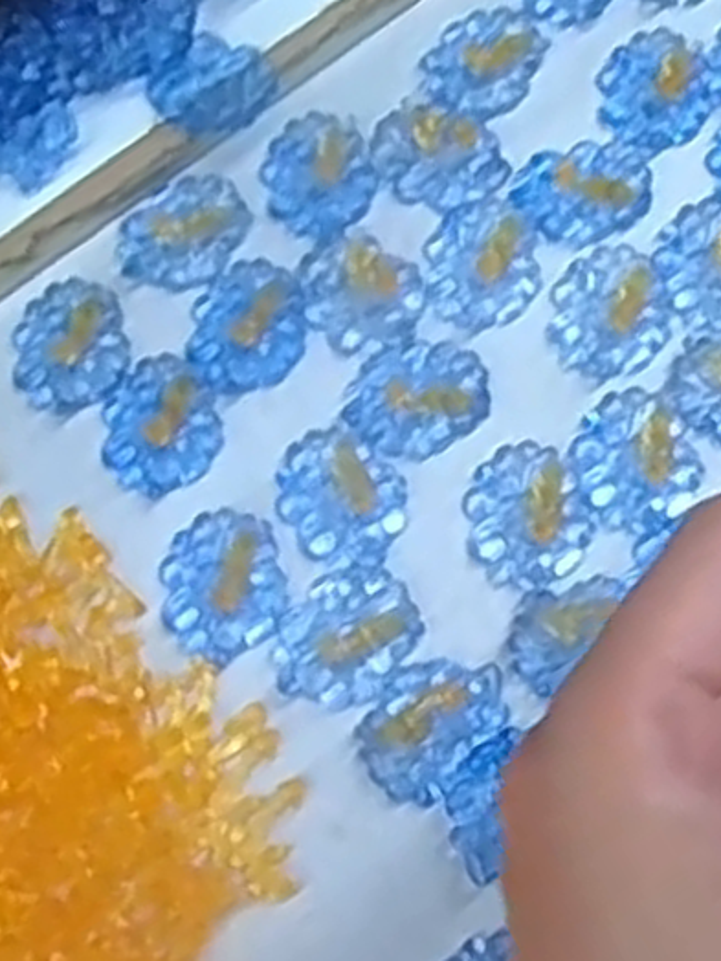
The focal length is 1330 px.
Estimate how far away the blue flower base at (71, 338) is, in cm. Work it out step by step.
Opposite edges: (71, 278), (71, 413)
Physical size ≈ 3.6 cm
Apparent size = 413 − 278 = 135 px
Distance from the camera = focal length × physical size / apparent size = 1330 × 3.6 / 135 = 35.5 cm
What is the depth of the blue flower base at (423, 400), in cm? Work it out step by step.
Opposite edges: (341, 410), (489, 410)
Physical size ≈ 3.8 cm
Apparent size = 489 − 341 = 148 px
Distance from the camera = focal length × physical size / apparent size = 1330 × 3.8 / 148 = 34.1 cm
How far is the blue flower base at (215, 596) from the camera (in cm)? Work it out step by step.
Opposite edges: (223, 508), (223, 666)
Physical size ≈ 3.9 cm
Apparent size = 666 − 508 = 158 px
Distance from the camera = focal length × physical size / apparent size = 1330 × 3.9 / 158 = 32.8 cm
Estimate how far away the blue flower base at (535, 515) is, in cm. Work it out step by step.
Opposite edges: (528, 440), (528, 590)
Physical size ≈ 3.7 cm
Apparent size = 590 − 440 = 150 px
Distance from the camera = focal length × physical size / apparent size = 1330 × 3.7 / 150 = 32.8 cm
